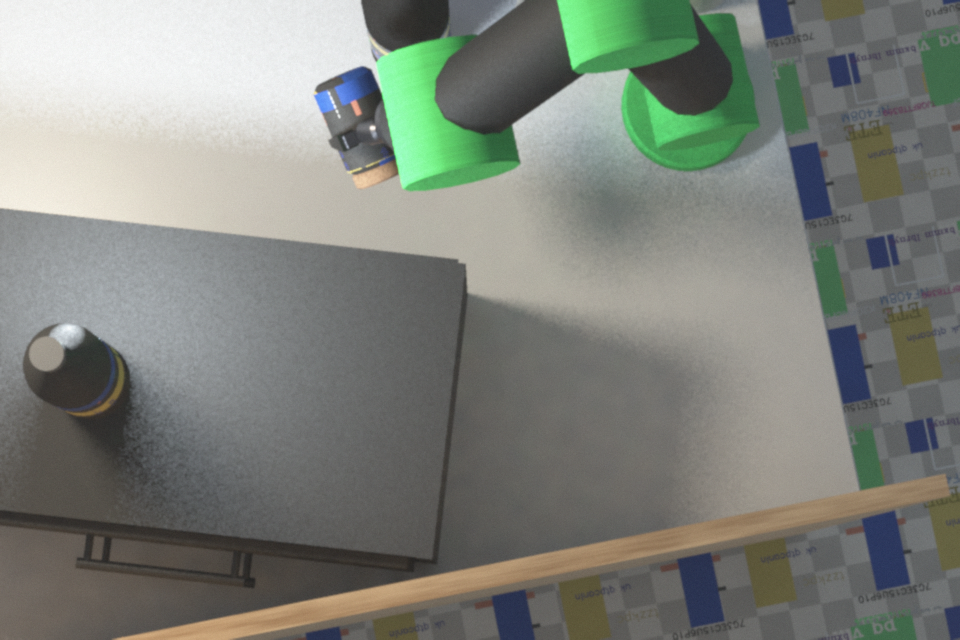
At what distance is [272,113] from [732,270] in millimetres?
522

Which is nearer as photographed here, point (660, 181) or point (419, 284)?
point (419, 284)

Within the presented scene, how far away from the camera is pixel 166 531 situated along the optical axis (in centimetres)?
295.5

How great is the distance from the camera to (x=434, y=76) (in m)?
2.69

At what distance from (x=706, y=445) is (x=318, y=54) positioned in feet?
1.94

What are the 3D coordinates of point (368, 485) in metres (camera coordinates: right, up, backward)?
(-0.108, -0.160, -2.941)

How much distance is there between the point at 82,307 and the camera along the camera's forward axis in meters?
2.96

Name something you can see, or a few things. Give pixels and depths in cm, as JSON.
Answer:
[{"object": "bottle", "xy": [76, 371], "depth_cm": 272.3}]

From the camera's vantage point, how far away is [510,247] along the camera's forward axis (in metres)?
3.26

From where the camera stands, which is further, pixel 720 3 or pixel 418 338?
pixel 720 3

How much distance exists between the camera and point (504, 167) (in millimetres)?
2737

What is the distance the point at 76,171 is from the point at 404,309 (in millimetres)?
501

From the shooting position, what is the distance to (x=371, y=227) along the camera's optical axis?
3.27 metres

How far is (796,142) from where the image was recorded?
13.261 ft

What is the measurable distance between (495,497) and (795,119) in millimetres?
1009

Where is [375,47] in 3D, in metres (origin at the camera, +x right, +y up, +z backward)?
(-0.109, 0.283, -3.172)

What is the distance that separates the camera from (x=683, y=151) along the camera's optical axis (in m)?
3.24
